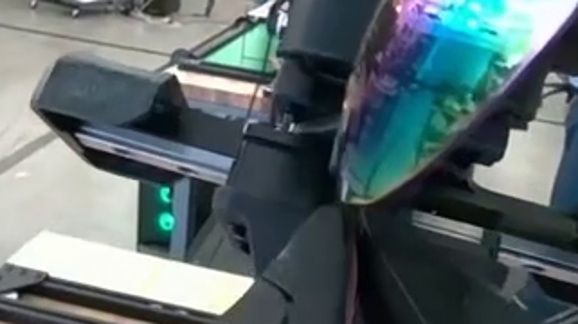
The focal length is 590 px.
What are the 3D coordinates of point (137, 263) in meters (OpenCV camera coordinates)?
(-0.199, 0.134, 0.783)

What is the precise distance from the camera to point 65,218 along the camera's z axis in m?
2.394

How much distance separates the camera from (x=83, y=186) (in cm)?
264.1

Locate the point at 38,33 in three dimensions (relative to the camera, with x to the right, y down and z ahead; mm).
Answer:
(-1922, -993, 4490)

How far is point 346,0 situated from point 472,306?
94 mm

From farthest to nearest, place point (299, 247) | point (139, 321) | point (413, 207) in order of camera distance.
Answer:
point (139, 321), point (413, 207), point (299, 247)

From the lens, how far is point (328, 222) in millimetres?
97

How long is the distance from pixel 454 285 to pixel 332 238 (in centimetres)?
2.2

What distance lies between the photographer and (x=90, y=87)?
153mm

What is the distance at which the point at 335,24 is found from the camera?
0.463 ft

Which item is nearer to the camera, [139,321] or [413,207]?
[413,207]

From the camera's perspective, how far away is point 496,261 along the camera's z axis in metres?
0.140

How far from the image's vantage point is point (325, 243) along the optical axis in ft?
0.289

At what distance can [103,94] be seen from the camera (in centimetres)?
15.3

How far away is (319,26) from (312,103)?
0.019 metres

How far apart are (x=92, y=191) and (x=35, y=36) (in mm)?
2414

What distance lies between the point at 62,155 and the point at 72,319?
2371 mm

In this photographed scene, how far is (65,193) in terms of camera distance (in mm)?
2576

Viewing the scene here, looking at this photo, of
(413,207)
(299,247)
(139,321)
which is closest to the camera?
(299,247)

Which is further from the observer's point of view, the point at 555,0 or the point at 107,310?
the point at 107,310

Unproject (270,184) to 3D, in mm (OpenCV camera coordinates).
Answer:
(-4, 5, 142)
